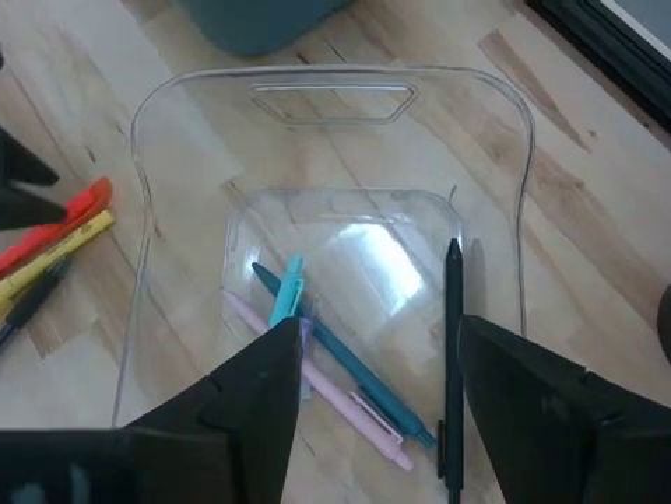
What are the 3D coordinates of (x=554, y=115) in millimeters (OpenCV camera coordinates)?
(143, -89, 294)

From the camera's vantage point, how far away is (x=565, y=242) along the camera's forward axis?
0.27m

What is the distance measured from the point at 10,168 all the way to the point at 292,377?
0.28 m

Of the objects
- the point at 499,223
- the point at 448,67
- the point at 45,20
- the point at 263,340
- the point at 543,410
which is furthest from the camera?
the point at 45,20

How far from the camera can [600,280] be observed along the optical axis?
265mm

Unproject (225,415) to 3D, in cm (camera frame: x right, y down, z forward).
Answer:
(-1.5, 2.2, 6.1)

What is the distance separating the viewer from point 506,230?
0.28 meters

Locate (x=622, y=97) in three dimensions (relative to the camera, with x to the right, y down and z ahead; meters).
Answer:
(0.187, -0.101, 0.293)

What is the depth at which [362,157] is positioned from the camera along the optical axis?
0.982 feet

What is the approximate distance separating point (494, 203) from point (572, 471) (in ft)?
0.78

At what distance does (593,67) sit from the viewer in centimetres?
30.1

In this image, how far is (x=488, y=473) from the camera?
0.24m

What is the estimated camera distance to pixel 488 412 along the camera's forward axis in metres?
0.09

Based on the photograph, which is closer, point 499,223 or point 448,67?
point 499,223

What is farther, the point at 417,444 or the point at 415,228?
the point at 415,228

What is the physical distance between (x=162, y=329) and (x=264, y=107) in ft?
0.54

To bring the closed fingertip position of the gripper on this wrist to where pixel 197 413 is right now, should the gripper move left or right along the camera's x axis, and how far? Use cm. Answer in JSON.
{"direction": "left", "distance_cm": 3.0}

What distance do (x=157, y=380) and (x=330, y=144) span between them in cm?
18.4

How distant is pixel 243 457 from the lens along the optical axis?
61 millimetres

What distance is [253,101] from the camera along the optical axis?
31.8cm

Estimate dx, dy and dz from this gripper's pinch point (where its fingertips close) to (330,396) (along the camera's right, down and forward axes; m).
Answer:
(-0.014, 0.063, 0.150)

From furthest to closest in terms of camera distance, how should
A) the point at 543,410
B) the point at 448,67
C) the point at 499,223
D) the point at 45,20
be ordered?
the point at 45,20
the point at 448,67
the point at 499,223
the point at 543,410

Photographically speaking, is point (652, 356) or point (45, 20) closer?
point (652, 356)

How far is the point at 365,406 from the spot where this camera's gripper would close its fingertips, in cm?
16.4

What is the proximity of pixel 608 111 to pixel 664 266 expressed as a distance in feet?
0.34

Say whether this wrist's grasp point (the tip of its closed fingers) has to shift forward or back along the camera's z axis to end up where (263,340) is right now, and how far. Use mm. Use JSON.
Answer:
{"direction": "back", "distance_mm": 18}

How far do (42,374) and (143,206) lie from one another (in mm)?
122
